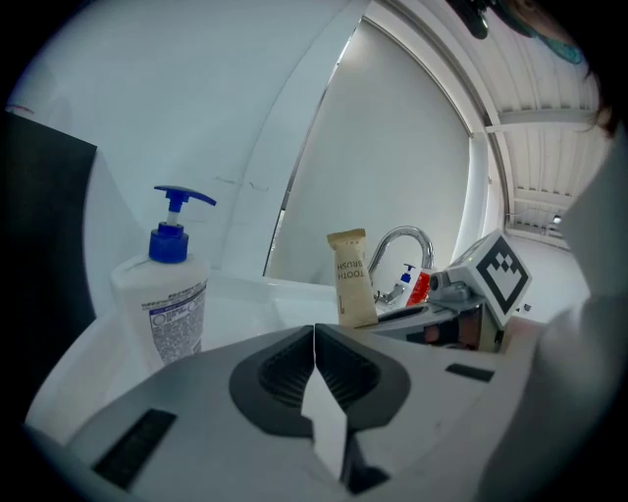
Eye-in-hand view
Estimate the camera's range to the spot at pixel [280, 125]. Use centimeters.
The camera is 26.2 cm from the spot at pixel [280, 125].
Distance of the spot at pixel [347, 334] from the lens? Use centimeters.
Depth: 8.5 cm.
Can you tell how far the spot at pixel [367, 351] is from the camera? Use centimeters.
Estimated at 6.2 cm.
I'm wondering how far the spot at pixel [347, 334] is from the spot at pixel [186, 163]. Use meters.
Approximately 0.383 m.
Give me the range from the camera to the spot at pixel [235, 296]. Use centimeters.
I'd estimate 28.3 cm.
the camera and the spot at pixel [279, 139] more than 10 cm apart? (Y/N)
Y
